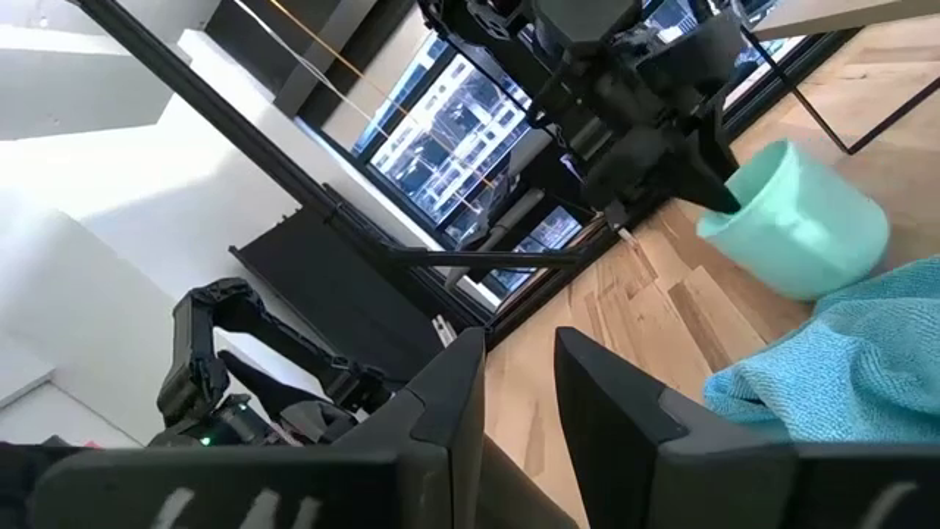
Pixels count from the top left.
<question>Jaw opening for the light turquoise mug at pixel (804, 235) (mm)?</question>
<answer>111 millimetres</answer>
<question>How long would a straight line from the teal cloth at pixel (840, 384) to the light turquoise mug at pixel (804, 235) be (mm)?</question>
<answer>126 millimetres</answer>
